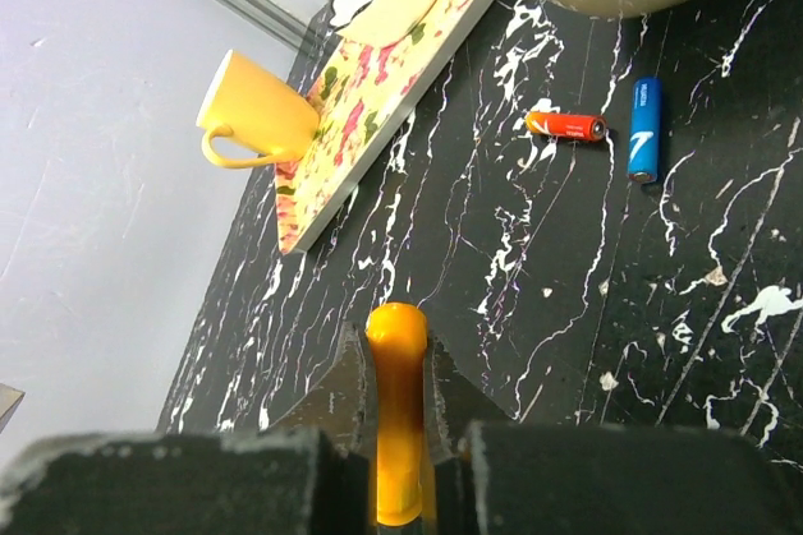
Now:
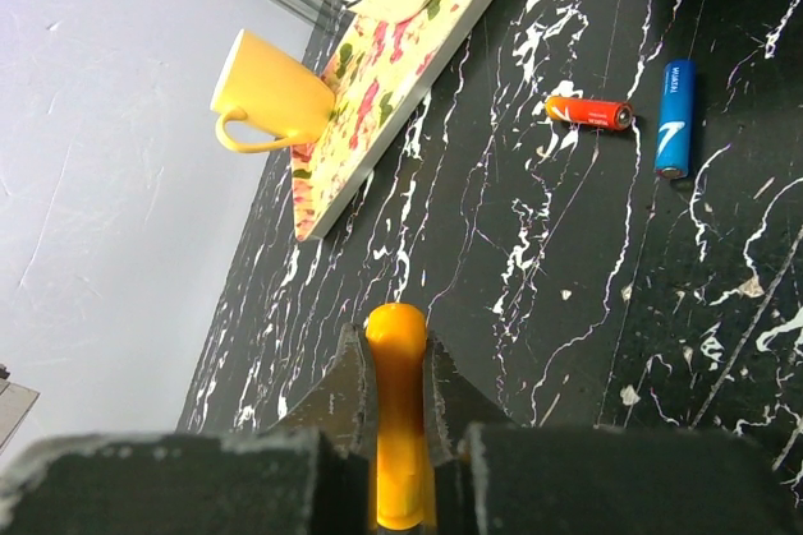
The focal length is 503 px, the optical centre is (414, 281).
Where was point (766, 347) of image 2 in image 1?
[730, 329]
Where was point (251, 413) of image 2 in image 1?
[230, 426]
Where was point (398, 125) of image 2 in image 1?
[383, 142]
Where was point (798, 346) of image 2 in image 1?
[758, 326]
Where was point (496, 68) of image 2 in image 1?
[478, 88]
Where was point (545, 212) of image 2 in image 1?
[526, 218]
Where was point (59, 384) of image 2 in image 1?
[26, 403]
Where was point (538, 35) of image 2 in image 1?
[518, 58]
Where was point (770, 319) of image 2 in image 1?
[733, 304]
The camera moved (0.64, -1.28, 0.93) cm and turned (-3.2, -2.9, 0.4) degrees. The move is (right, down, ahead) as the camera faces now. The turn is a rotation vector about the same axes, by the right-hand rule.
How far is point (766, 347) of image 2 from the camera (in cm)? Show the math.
Same point in image 1: (730, 329)
Lens distortion: small
With the camera's turn undone = (730, 329) rotated by (3.2, 2.9, -0.4) degrees = (766, 300)
Parallax in y = 300 - 347 = -47 px
Pixels from centre = 300 - 281 = 19 px
Depth = (focal length * move down - pixels from centre * move ahead) / parallax = (503 * (-1.28) - 19 * 0.93) / (-47) = (-643.84 - 17.67) / (-47) = -661.51 / (-47) = 14.1 cm
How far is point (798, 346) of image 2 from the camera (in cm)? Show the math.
Same point in image 1: (758, 326)
Lens distortion: small
With the camera's turn undone = (758, 326) rotated by (3.2, 2.9, -0.4) degrees = (796, 296)
Parallax in y = 296 - 346 = -50 px
Pixels from centre = 296 - 281 = 15 px
Depth = (focal length * move down - pixels from centre * move ahead) / parallax = (503 * (-1.28) - 15 * 0.93) / (-50) = (-643.84 - 13.95) / (-50) = -657.79 / (-50) = 13.2 cm
